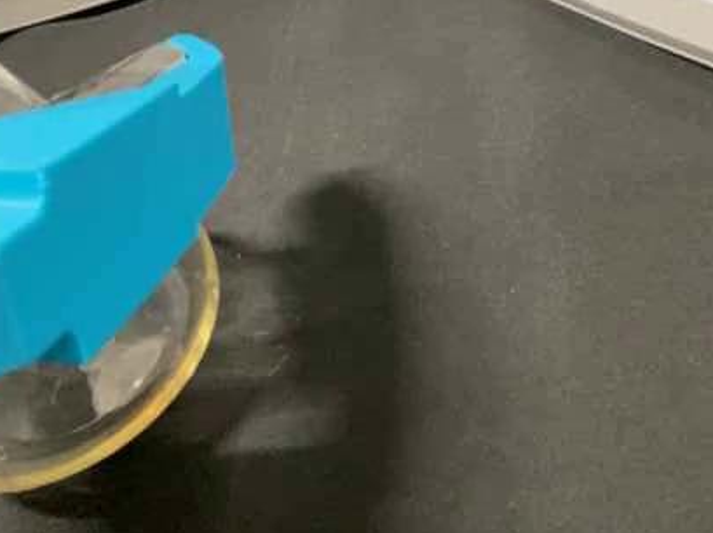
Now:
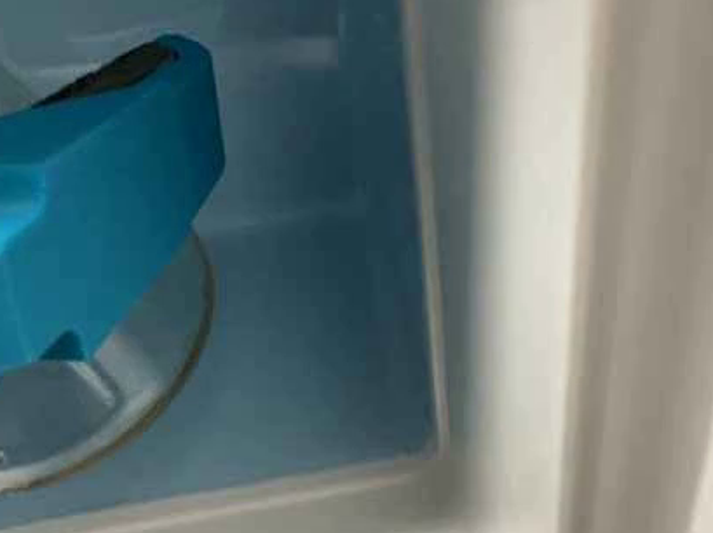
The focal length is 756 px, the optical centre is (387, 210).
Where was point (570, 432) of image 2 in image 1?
out of view
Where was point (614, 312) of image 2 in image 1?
out of view
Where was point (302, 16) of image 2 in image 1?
out of view
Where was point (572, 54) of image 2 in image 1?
out of view
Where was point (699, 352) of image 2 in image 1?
out of view
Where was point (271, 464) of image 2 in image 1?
out of view
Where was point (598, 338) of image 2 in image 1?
out of view
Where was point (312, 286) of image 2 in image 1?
out of view
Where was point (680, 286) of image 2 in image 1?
out of view
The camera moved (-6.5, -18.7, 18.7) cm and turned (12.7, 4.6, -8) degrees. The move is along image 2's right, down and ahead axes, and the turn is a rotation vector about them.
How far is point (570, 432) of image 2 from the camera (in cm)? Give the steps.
Same point in image 1: out of view, so can't triangulate
Depth by eye ≈ 9.8 cm
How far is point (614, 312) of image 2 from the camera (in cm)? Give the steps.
Same point in image 1: out of view, so can't triangulate
Depth by eye ≈ 8.6 cm
